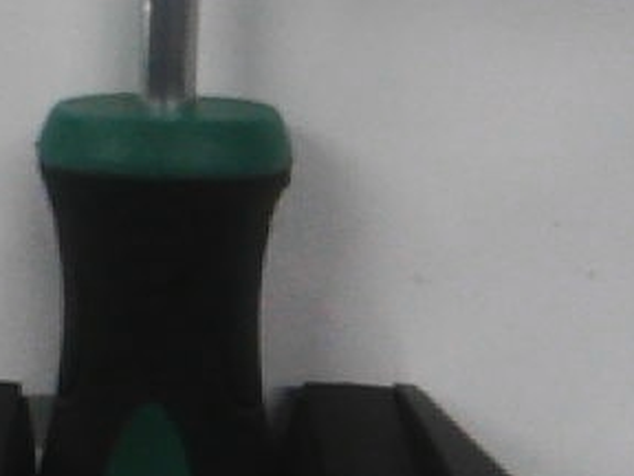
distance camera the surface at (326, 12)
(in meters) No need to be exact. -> 0.12
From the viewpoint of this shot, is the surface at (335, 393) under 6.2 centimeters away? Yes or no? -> No.
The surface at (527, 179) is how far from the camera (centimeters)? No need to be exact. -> 12
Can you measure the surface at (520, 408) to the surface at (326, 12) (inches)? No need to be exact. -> 2
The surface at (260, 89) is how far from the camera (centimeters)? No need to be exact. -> 12
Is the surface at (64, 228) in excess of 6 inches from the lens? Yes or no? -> No.
